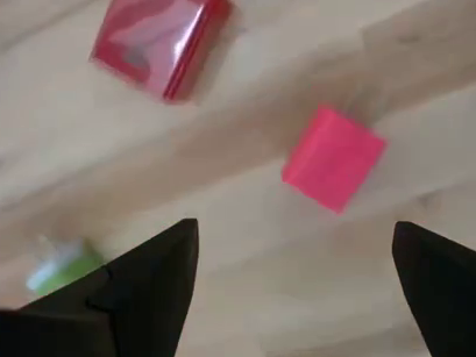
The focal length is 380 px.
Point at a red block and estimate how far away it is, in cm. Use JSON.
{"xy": [332, 159], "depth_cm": 16.6}
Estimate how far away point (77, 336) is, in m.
0.05
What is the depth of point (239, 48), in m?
0.19
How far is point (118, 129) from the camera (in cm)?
20.8
